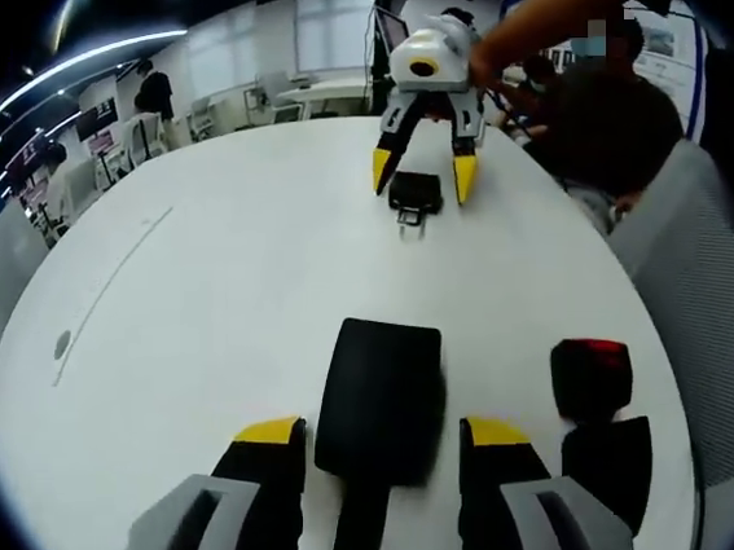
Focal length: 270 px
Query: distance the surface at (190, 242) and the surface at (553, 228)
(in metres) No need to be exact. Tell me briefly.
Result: Around 0.38 metres.
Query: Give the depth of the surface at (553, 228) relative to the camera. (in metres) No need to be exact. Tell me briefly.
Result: 0.24 metres.
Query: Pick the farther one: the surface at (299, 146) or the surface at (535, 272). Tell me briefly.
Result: That would be the surface at (299, 146).
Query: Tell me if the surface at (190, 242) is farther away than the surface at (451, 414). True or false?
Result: true
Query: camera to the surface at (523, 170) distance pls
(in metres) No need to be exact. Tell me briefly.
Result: Maybe 0.35 metres.
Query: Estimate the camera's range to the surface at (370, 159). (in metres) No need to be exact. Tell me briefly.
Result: Close to 0.36 metres.
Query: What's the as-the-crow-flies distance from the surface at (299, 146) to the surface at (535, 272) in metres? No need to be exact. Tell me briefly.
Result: Around 0.42 metres.
